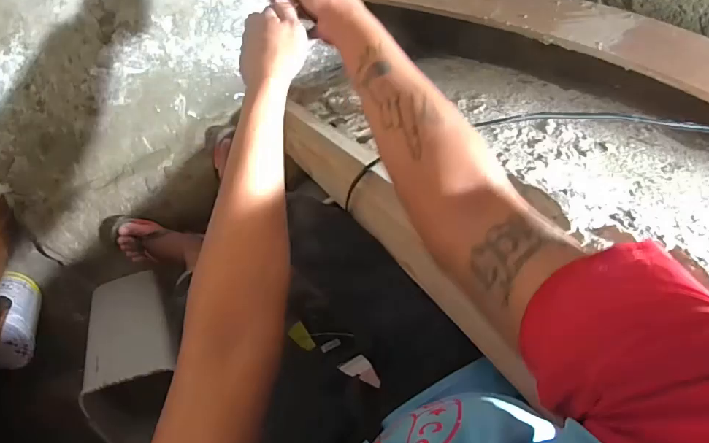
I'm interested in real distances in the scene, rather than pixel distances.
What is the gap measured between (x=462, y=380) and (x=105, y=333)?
0.75 metres

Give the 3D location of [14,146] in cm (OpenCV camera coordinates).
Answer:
(-74.5, -15.9, 78.0)

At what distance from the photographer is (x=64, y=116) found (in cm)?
81.8

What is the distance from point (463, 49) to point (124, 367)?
941 millimetres

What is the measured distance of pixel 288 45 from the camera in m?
0.42

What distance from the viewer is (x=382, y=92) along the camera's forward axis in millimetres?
387

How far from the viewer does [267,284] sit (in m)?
0.35

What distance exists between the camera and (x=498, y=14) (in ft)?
1.94

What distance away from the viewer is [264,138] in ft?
1.29

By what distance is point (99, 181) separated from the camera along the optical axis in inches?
35.36

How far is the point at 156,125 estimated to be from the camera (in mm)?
928

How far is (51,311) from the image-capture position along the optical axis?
3.203ft

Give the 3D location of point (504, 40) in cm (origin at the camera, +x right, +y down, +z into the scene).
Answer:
(30.9, -33.3, 79.0)

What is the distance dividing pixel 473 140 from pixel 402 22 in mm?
704

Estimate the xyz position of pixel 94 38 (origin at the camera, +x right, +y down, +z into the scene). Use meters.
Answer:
(-0.538, -0.394, 0.783)
